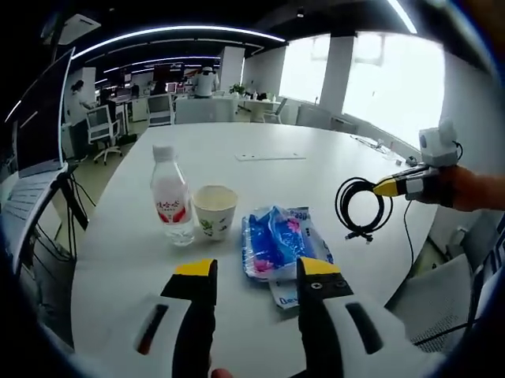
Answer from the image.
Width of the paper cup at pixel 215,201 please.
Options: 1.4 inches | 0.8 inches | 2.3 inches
2.3 inches
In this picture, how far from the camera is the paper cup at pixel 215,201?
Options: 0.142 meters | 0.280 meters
0.280 meters
